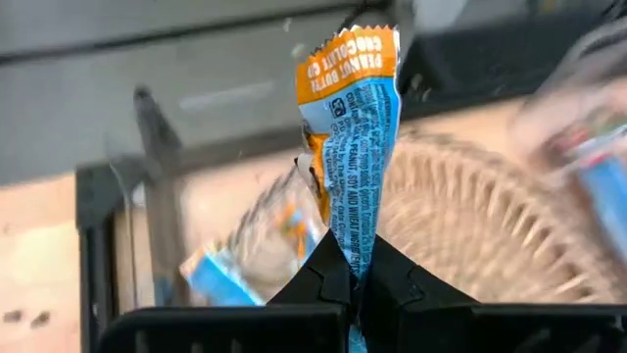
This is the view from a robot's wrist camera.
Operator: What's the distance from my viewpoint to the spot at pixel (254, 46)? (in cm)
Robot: 135.6 centimeters.
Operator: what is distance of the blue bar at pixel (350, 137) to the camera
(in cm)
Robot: 7.7 centimeters.
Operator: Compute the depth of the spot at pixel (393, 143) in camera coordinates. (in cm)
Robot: 7.7 centimeters.
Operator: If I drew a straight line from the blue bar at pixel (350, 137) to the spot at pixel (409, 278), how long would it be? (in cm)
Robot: 3.5 centimeters.
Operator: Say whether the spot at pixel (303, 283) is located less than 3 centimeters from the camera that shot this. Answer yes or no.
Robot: No.
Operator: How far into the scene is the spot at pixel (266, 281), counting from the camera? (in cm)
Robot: 28.1 centimeters.
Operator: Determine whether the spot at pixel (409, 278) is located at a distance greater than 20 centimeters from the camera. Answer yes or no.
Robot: No.
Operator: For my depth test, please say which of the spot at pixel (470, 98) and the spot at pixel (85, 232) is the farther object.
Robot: The spot at pixel (470, 98).
